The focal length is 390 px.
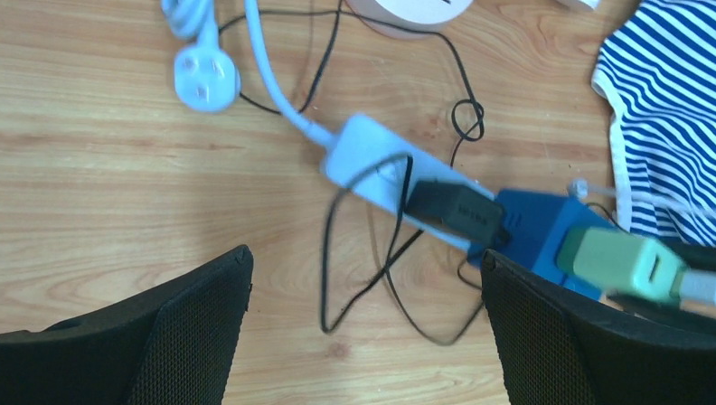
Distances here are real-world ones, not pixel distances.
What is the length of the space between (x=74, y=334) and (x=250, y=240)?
0.18 m

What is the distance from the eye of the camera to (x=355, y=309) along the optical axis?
27.1 centimetres

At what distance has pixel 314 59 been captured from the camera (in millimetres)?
260

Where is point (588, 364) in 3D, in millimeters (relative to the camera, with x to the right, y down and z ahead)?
(45, 32, 74)

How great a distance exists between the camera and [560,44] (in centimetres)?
32.4

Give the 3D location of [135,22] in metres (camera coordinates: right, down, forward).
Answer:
(-0.129, -0.104, 0.227)

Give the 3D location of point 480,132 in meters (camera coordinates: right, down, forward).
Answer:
(0.095, -0.054, 0.300)

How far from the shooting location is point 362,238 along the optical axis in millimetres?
272

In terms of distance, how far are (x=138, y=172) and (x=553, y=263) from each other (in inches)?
9.53

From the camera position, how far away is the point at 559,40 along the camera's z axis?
0.32 m

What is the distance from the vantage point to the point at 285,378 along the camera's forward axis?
25.7cm

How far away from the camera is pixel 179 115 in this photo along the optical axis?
0.23m

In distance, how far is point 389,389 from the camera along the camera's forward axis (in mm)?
280

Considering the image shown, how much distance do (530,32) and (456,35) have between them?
71mm

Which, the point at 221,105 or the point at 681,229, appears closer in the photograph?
the point at 221,105

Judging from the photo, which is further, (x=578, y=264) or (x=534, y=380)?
(x=578, y=264)

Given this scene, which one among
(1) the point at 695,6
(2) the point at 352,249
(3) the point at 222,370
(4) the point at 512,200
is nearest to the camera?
(3) the point at 222,370

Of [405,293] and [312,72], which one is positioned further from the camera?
[405,293]

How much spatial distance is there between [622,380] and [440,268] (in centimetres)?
22.9

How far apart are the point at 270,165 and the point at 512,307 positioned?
18.0 cm

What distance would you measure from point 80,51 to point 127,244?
0.11 metres

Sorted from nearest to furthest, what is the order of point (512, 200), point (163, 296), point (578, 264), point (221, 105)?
point (163, 296) < point (578, 264) < point (221, 105) < point (512, 200)

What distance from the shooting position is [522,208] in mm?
234
